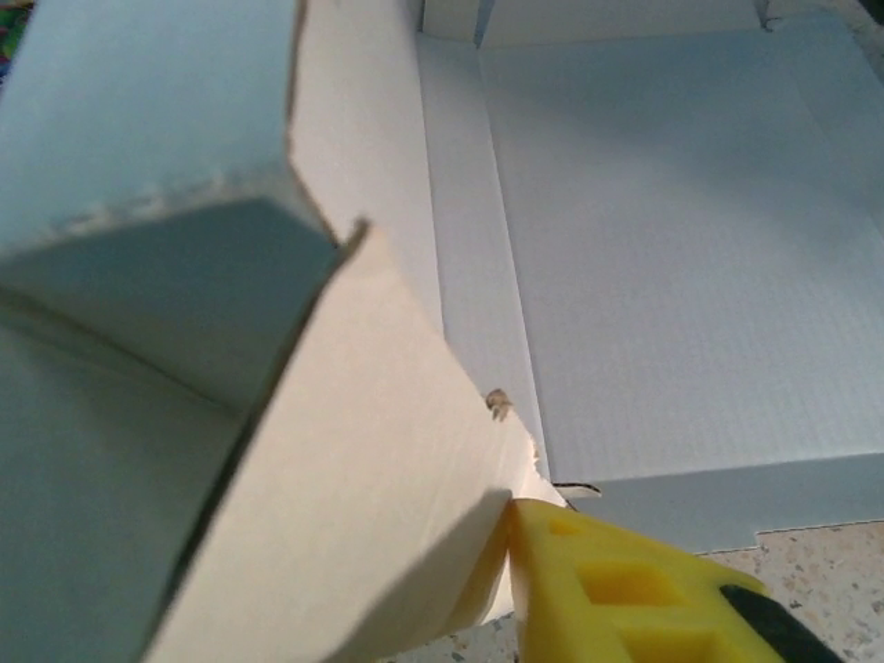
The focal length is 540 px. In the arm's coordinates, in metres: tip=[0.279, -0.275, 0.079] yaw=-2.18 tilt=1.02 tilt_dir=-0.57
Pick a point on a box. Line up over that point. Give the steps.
Box: at (625, 196)
Going straight down, the gripper lands at: (465, 574)
Offset right in the picture ≈ 0.063 m
Offset up in the picture ≈ 0.134 m
Picture right, in the arm's axes = (cos(yaw), sin(yaw)) = (cos(-2.18), sin(-2.18)) = (-0.572, -0.820)
Picture up, in the arm's axes = (-sin(yaw), cos(yaw)) = (0.820, -0.572)
Move = offset right × picture right + offset up × picture up = 0.063 × (-0.572, -0.820) + 0.134 × (0.820, -0.572) = (0.074, -0.128) m
Target = tip + move = (0.279, -0.275) + (0.074, -0.128) = (0.353, -0.403) m
Distance to move = √(0.074² + (-0.128)²) = 0.148 m
Lined up already (within 0.02 m)? 0.148 ≥ 0.02, so no
